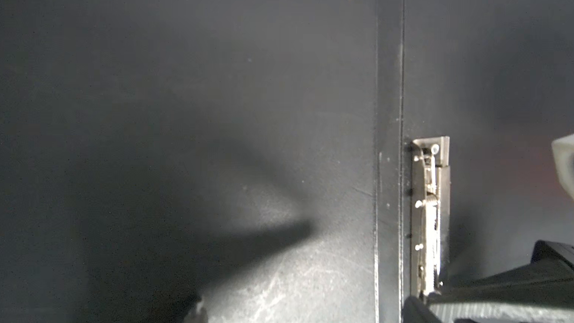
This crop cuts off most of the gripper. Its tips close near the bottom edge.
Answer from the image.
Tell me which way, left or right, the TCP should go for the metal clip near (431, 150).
Pretty sure it's right.
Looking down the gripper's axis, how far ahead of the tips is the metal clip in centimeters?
Still 6.1cm.
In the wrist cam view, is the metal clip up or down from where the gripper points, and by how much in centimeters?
Around 3.6cm up, I think.
